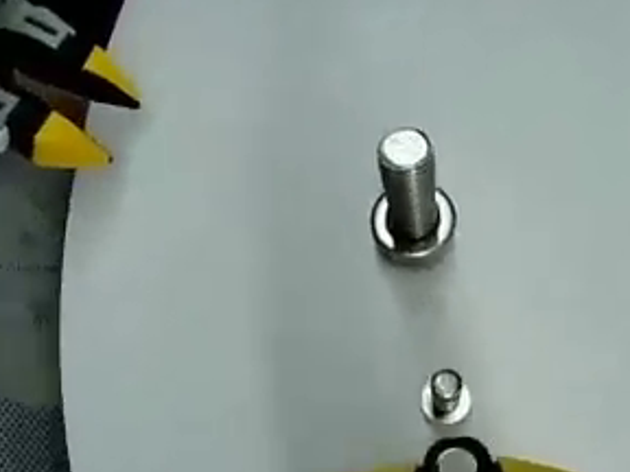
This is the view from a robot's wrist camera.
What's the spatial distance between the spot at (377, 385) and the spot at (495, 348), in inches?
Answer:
2.1 in
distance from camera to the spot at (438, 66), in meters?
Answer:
0.251 m
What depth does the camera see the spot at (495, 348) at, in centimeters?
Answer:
17.7 cm
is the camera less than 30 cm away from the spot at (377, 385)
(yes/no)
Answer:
yes
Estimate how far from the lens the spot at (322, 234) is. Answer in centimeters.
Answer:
22.1 cm
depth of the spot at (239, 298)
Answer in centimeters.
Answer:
21.8 cm
